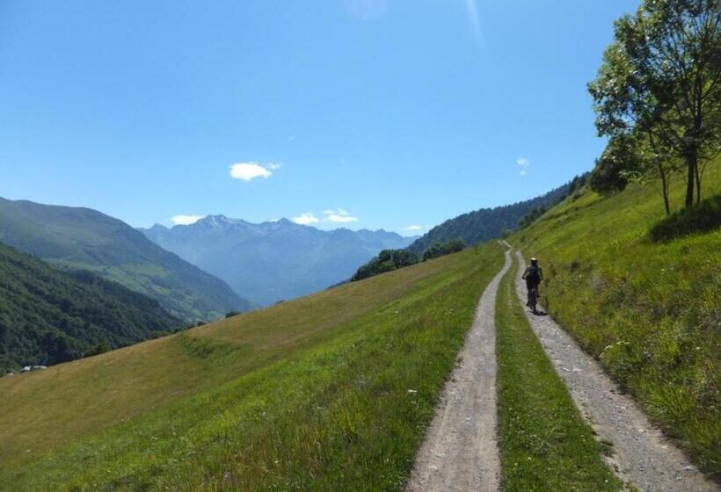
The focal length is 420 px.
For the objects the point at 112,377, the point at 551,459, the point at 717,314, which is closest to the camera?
the point at 551,459

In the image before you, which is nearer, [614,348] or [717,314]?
[717,314]

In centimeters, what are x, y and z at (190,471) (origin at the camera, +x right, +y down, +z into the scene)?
(-460, 610, 1136)

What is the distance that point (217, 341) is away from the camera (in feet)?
198

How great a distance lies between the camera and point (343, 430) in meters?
10.2

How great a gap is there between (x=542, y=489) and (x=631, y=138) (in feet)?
92.2

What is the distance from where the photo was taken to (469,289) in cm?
3806

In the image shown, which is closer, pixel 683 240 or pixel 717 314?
pixel 717 314

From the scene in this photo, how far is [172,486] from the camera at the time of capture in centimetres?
1067

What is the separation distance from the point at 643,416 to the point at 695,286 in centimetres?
522

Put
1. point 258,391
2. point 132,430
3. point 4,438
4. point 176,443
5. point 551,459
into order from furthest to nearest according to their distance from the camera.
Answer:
point 4,438, point 132,430, point 258,391, point 176,443, point 551,459

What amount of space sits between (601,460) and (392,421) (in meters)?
4.53

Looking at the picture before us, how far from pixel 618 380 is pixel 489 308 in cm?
1547

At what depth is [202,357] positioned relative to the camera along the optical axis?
57969 millimetres

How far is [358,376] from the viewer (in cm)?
1569

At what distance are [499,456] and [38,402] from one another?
2644 inches

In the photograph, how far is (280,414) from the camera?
1444 centimetres

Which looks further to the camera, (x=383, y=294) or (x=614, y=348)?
(x=383, y=294)

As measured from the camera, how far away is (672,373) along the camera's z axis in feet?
36.4

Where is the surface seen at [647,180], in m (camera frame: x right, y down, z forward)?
(21.03, -4.80, 30.75)

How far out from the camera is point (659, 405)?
1058 cm

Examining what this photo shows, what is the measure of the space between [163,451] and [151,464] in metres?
2.36

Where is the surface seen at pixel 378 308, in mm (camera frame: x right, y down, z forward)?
(2214, 7721, 51562)
